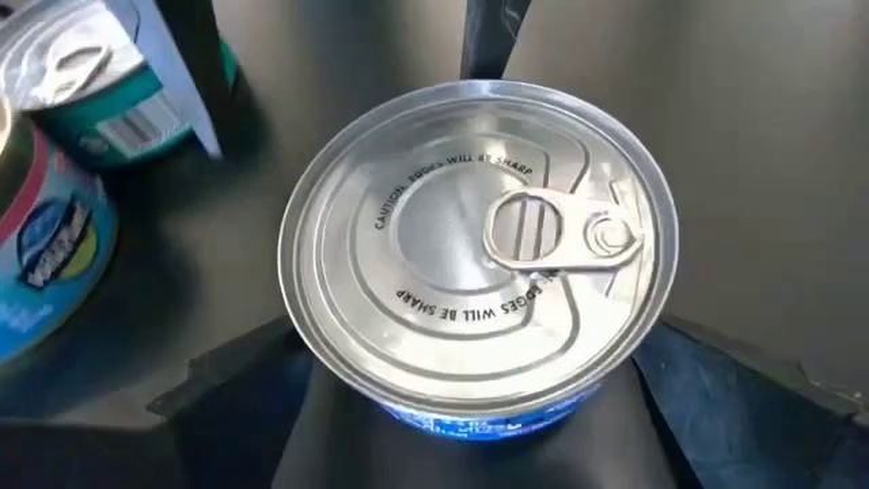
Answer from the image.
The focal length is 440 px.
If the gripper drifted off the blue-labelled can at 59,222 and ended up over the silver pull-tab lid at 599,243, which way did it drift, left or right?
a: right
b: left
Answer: a: right
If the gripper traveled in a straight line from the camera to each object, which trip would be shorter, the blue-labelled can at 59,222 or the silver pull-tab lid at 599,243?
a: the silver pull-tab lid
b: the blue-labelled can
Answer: a: the silver pull-tab lid
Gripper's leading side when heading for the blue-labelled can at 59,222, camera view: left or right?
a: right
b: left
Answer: b: left
